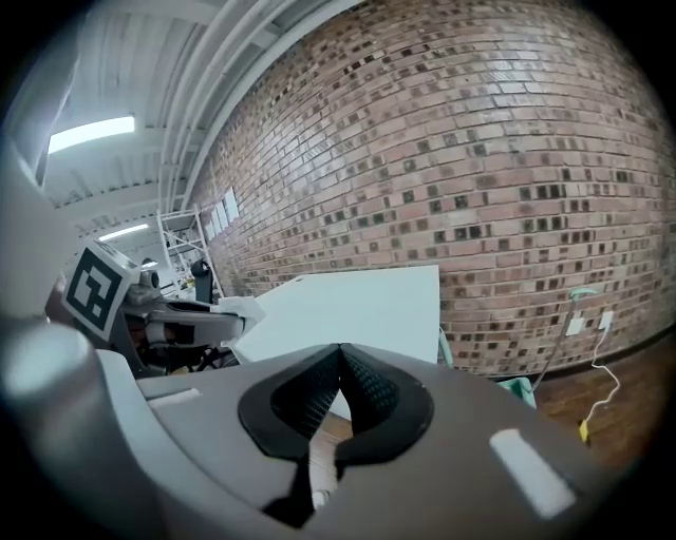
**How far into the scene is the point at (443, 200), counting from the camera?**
51.8 centimetres

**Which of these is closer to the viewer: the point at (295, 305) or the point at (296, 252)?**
The point at (295, 305)

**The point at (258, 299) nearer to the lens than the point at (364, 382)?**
No

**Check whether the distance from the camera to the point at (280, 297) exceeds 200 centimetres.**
No

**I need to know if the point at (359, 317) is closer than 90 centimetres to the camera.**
Yes

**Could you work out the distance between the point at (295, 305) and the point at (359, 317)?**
28.2 centimetres

